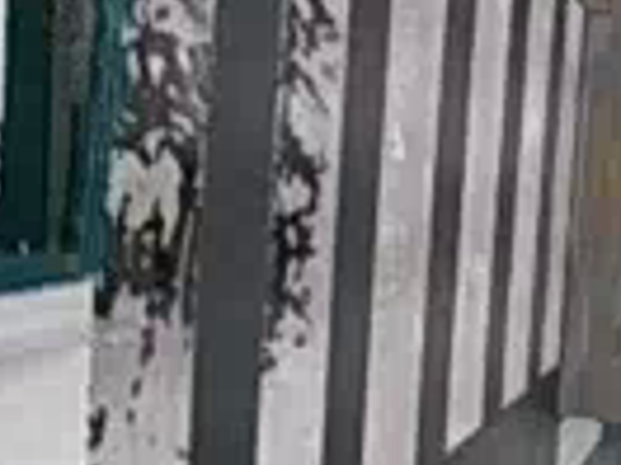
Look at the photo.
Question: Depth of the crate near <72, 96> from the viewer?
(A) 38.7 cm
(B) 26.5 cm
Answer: A

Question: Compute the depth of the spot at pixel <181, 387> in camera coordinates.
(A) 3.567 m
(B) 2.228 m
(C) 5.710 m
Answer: B

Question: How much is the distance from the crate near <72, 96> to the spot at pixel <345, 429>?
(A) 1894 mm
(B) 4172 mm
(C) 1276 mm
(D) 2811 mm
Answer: D

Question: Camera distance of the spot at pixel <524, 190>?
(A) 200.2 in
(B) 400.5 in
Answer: A

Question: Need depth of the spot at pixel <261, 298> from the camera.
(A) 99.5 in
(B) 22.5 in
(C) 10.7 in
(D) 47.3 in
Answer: A

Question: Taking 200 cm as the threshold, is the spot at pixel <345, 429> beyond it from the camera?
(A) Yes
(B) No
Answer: A

